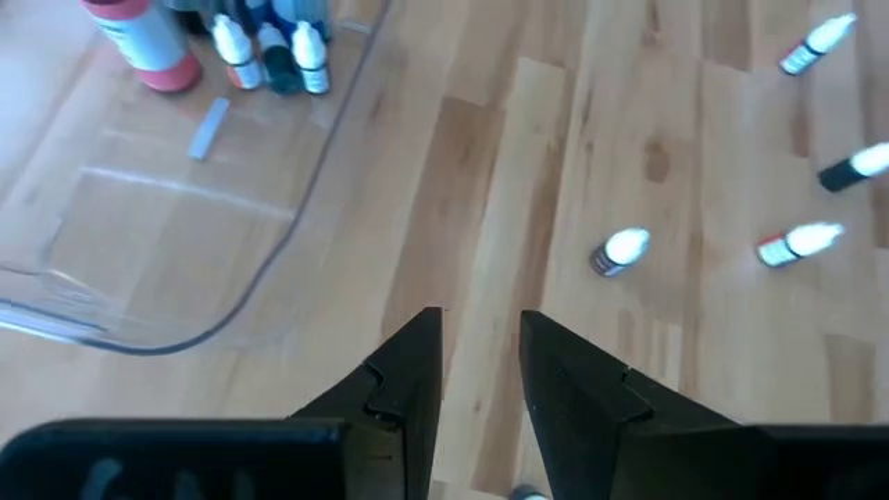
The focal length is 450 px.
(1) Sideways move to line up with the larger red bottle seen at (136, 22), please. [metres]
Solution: 0.173 m to the left
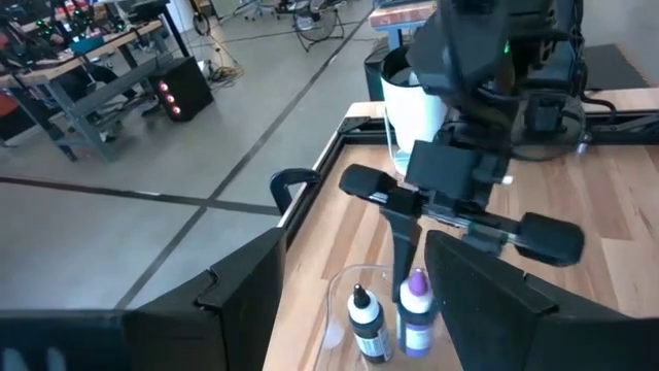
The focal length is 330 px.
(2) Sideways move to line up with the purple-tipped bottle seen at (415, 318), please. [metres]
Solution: 0.058 m to the right
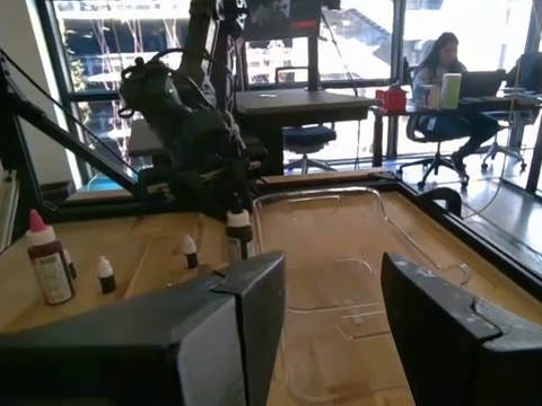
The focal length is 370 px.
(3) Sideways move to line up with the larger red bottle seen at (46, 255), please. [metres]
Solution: 0.313 m to the left
